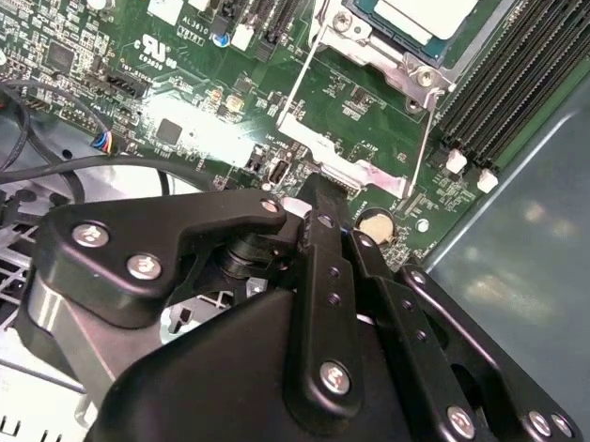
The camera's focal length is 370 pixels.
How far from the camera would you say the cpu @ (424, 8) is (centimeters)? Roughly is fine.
16

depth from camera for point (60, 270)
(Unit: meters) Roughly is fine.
0.07

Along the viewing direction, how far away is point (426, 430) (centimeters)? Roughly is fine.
7

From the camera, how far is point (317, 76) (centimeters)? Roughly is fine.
18

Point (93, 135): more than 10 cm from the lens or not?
Yes

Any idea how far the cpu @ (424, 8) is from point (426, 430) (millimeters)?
162

